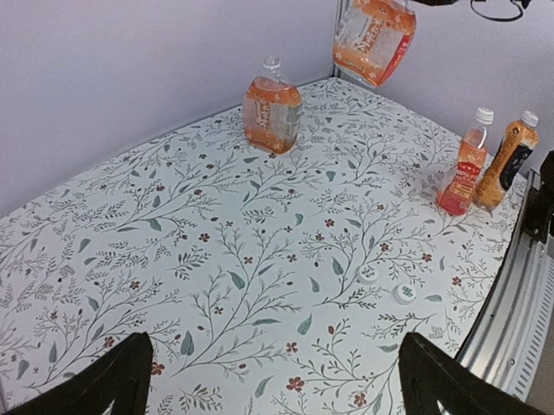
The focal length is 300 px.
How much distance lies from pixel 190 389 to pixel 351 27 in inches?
21.47

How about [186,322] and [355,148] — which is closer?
[186,322]

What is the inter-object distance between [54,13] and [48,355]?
1.816 feet

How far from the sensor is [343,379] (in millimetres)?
293

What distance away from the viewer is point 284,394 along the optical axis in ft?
0.923

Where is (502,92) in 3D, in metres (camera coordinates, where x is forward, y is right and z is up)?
(0.600, 0.623, 0.303)

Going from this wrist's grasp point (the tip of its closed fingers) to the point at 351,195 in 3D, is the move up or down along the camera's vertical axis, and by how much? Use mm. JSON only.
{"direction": "up", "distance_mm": 66}

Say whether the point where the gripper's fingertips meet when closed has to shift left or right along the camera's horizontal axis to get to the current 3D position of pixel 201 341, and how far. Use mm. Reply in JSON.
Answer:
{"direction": "left", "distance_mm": 89}

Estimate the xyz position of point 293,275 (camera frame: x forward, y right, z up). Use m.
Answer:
(0.397, 0.027, -0.098)

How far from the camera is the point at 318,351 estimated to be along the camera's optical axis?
0.319 metres

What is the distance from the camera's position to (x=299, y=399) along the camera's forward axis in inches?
10.90

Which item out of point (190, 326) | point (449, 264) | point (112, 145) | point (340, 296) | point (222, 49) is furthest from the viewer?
point (222, 49)

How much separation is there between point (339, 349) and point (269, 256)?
0.165 m

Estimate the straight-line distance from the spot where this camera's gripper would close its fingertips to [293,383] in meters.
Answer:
0.249

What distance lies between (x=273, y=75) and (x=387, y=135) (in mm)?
335

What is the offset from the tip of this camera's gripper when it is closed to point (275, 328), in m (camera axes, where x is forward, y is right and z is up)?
(0.247, 0.001, -0.101)

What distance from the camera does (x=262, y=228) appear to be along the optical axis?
45.6 centimetres

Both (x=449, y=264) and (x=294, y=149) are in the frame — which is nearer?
(x=449, y=264)

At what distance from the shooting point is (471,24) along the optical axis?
22.42 inches

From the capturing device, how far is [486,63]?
23.47 inches

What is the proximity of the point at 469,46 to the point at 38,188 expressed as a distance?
3.682 ft

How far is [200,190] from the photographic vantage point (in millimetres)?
513

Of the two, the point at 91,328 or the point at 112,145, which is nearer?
the point at 91,328

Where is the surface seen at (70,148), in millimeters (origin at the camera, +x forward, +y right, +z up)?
(515, -431, 117)

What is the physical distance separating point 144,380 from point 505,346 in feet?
1.501

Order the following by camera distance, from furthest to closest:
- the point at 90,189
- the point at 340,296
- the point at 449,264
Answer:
the point at 90,189
the point at 449,264
the point at 340,296

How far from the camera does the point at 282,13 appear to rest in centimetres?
69.9
